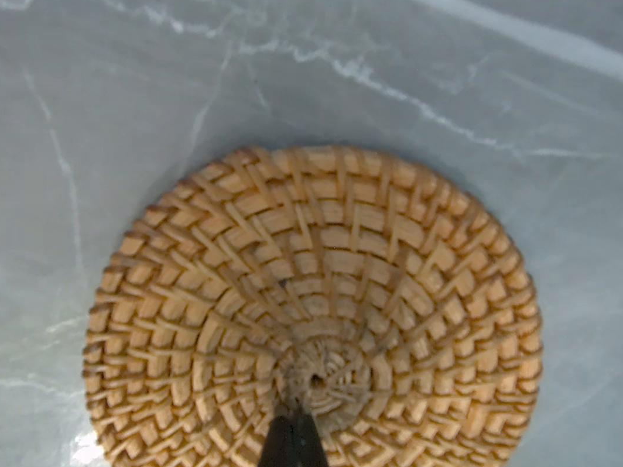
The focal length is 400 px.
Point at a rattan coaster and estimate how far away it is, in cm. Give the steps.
Location: (351, 267)
Endpoints: (86, 340), (542, 360)
Span in the image = √((542 - 86)² + (360 - 340)²) = 456 px
Physical span ≈ 10.6 cm
Depth = focal length · physical span / span in the image = 400 · 10.6 / 456 = 9.3 cm
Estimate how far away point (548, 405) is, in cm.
10.4
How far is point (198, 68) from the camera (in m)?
0.08
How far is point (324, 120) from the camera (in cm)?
8.2
